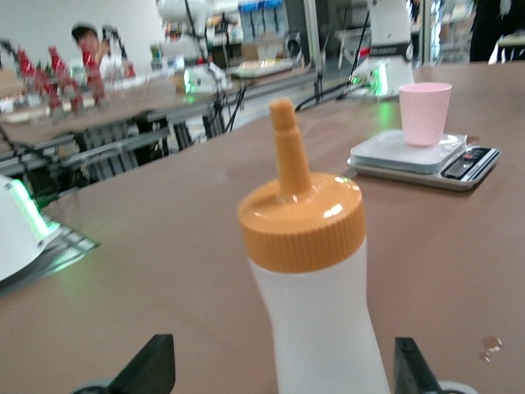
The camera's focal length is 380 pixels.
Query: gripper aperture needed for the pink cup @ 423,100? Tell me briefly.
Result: Side to side, the width of the pink cup @ 423,100 is about 6.4 cm.
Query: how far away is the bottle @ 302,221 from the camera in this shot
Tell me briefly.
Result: The distance from the camera to the bottle @ 302,221 is 13.8 cm.
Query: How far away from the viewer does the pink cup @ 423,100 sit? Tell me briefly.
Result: Along the camera's viewing axis, the pink cup @ 423,100 is 52.9 cm out.
